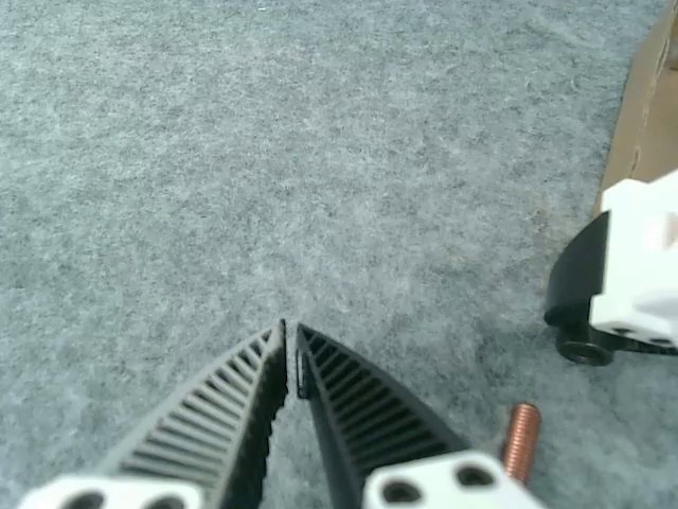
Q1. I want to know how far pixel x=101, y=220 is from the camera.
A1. About 20.2cm.

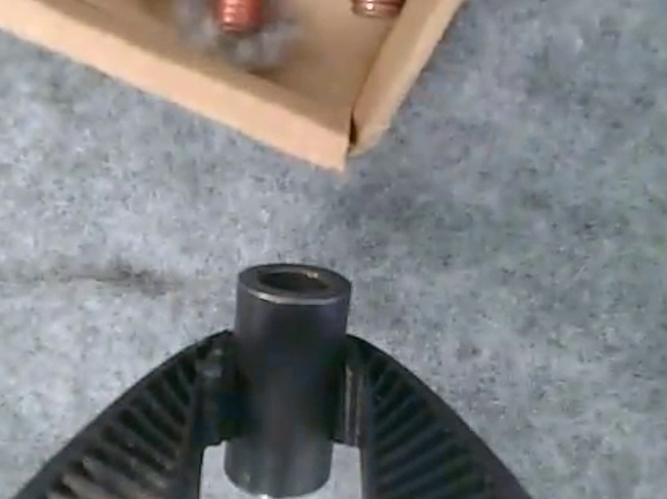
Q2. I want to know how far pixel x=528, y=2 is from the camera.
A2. About 14.5cm.

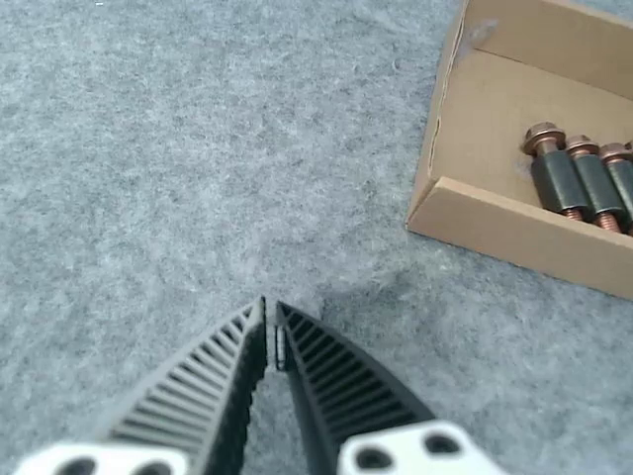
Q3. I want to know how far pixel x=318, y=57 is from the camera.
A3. About 24.3cm.

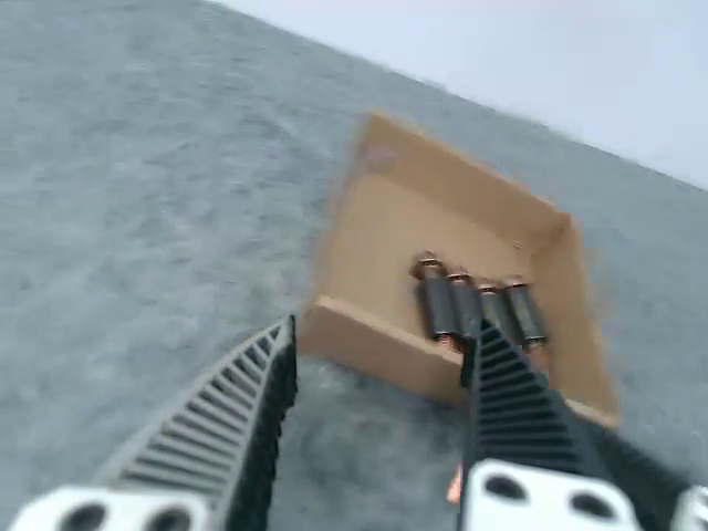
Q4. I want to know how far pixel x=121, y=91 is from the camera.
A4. About 24.6cm.

